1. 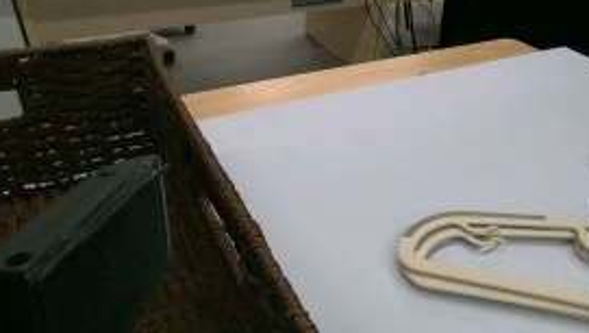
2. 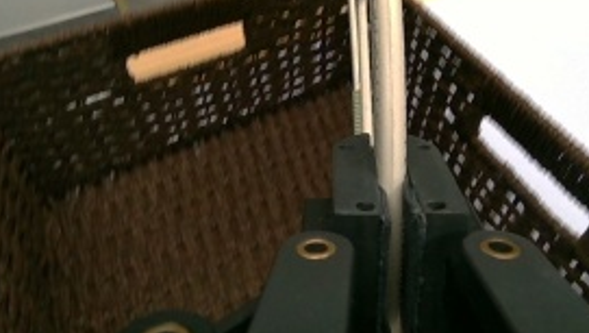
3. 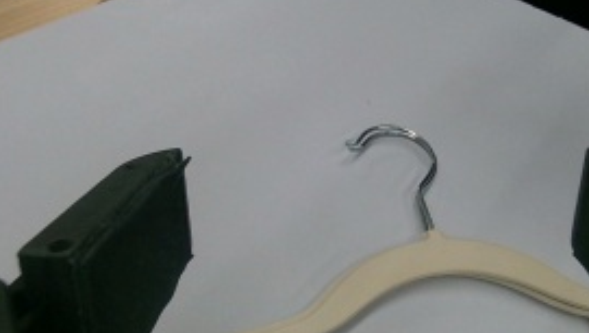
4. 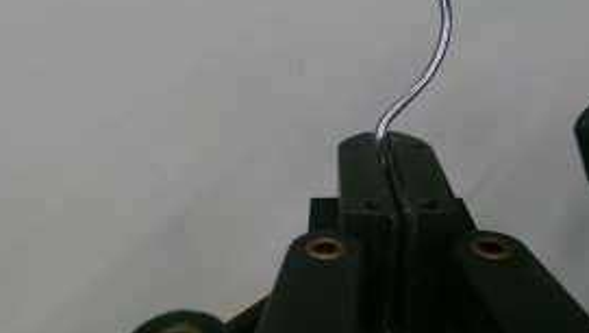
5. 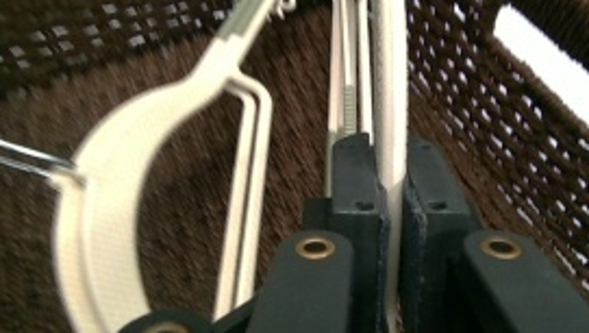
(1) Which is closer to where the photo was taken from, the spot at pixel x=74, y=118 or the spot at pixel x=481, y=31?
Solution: the spot at pixel x=481, y=31
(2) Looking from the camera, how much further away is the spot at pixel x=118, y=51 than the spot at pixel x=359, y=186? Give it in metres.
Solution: 0.221 metres
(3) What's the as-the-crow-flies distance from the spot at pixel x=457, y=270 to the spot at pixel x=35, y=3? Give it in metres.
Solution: 0.274 metres
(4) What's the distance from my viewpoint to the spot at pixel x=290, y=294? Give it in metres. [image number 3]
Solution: 0.225 metres
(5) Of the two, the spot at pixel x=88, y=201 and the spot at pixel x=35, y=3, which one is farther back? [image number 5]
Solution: the spot at pixel x=35, y=3
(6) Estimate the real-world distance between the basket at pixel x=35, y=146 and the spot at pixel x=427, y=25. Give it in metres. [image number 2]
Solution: 0.257 metres
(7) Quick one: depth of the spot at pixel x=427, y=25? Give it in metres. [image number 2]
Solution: 0.269 metres
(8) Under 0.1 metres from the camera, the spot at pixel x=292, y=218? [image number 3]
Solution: nope
